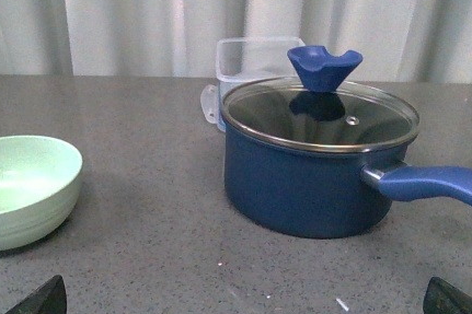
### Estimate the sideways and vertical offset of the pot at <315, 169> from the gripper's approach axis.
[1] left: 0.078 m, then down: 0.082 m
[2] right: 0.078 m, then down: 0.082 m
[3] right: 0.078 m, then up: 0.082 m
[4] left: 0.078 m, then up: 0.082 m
2

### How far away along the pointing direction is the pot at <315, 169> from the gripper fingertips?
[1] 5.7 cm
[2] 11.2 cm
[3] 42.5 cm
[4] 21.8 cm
4

